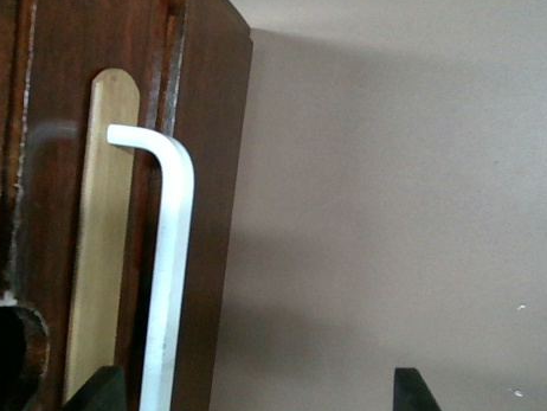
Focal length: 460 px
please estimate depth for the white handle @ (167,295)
17.2 cm.
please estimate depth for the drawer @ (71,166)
16.1 cm.
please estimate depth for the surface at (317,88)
31.0 cm.
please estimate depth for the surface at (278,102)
31.7 cm.
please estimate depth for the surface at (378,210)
30.0 cm.
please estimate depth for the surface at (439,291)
29.0 cm.
